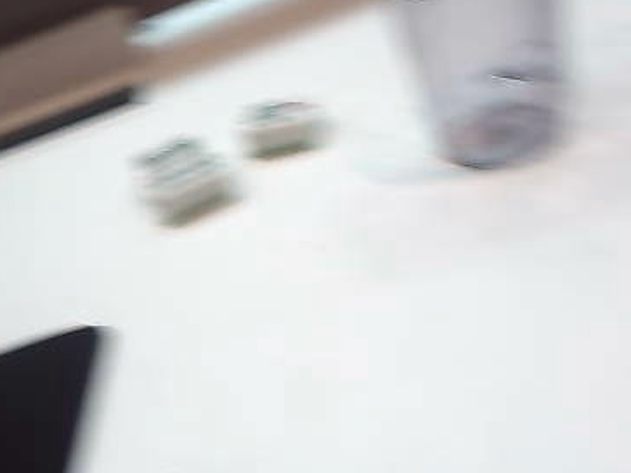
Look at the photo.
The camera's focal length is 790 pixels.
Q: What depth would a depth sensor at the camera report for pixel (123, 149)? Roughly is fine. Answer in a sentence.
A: Its depth is about 56 centimetres.
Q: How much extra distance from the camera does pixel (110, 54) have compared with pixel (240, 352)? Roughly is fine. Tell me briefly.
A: Estimated 35 centimetres.
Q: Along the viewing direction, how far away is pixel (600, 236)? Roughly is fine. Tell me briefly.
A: Roughly 34 centimetres from the viewpoint.
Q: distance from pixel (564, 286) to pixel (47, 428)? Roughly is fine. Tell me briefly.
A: Around 23 centimetres, point to point.
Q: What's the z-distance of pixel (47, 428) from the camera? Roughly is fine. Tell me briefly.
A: About 34 centimetres from the camera.
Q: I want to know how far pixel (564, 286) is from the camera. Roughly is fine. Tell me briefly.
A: About 32 centimetres.
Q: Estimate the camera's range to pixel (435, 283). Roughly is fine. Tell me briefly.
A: Depth: 34 centimetres.
